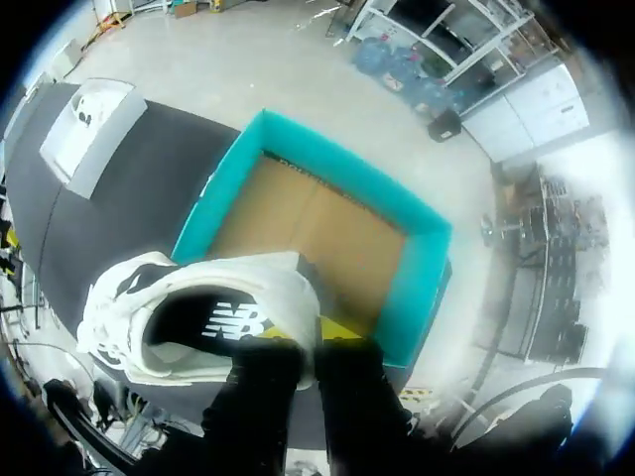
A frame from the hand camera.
Tell me how far into the scene the surface at x=366, y=259 sits, measured from the camera. Answer in metres.

Approximately 0.448 meters

Guess how far the surface at x=235, y=93 is from the lens. Answer in metres.

Approximately 1.177 meters

Find the depth of the surface at x=316, y=406. Answer in metres.

Approximately 0.396 meters

From the camera's viewpoint, is the surface at x=337, y=295 closer in than the surface at x=196, y=101? Yes or no?

Yes

Need depth of the surface at x=317, y=145 from the camera. Answer in metres.

Approximately 0.315 meters

Between the surface at x=235, y=93 and the surface at x=337, y=295, how far is it (metres)?

Approximately 1.526 meters

